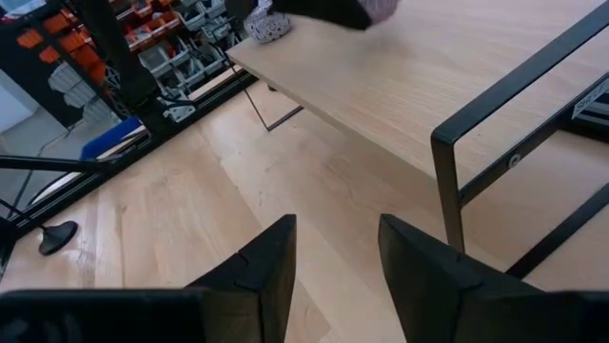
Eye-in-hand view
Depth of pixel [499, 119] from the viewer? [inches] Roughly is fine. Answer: 6 inches
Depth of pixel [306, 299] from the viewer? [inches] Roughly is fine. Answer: 11 inches
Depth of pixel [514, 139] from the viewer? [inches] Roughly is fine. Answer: 6 inches
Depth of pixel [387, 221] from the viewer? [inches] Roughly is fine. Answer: 4 inches
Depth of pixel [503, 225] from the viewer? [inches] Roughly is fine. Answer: 10 inches
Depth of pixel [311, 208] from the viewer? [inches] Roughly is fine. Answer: 14 inches
